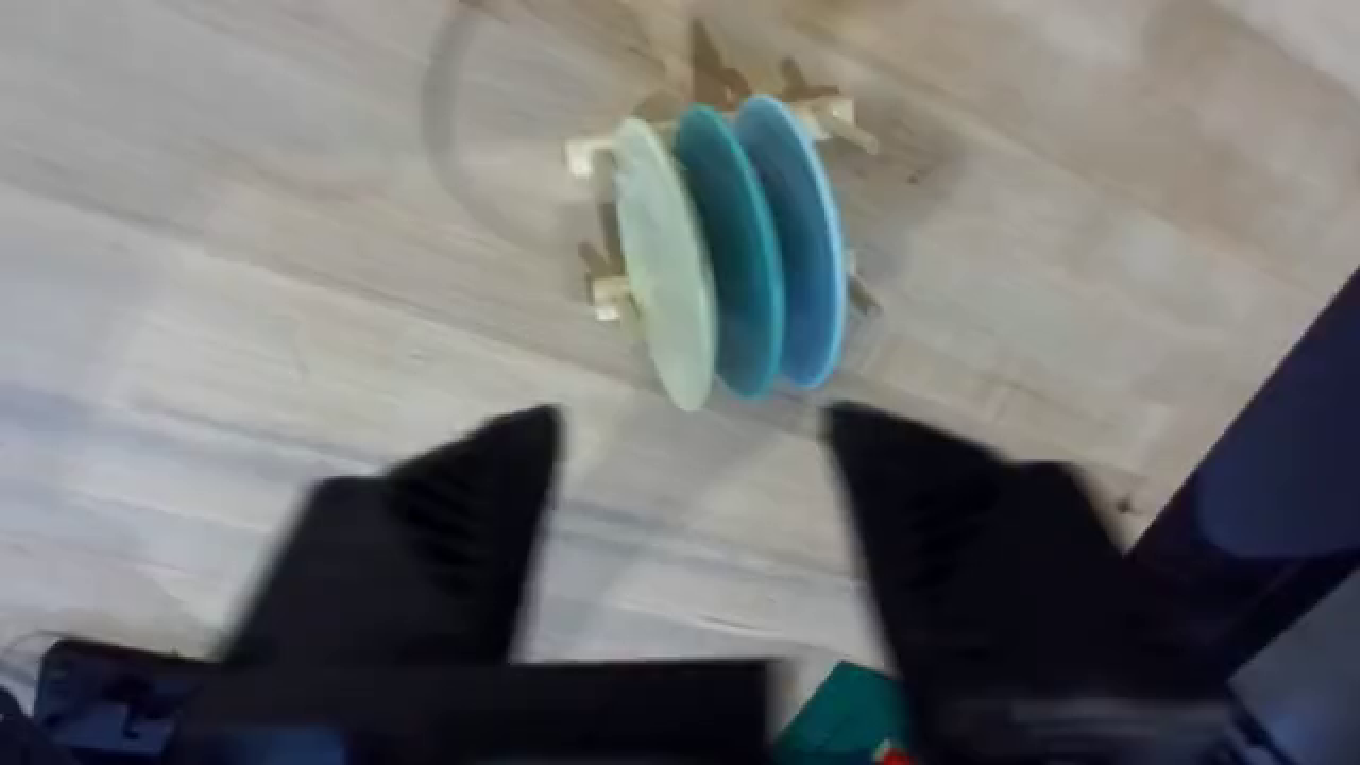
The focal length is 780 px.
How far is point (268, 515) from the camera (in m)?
0.398
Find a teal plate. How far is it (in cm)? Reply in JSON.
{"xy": [734, 245], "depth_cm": 27.7}
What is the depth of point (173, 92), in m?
0.304
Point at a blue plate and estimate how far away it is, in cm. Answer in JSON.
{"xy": [802, 222], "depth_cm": 26.6}
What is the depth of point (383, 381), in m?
0.376
